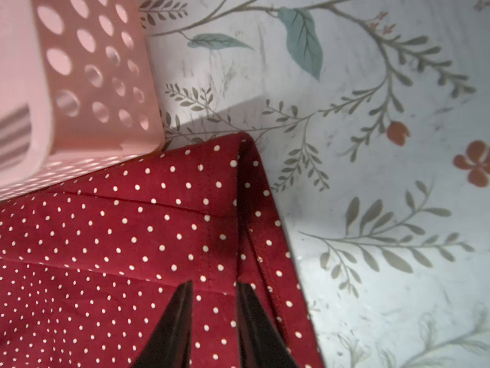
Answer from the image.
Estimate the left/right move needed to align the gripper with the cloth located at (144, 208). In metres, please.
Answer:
Left 0.048 m.
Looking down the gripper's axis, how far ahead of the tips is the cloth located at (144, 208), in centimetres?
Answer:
4.9 cm.
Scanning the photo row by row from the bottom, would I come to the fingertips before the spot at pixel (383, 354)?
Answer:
No.
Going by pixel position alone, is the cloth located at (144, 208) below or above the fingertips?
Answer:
Above.
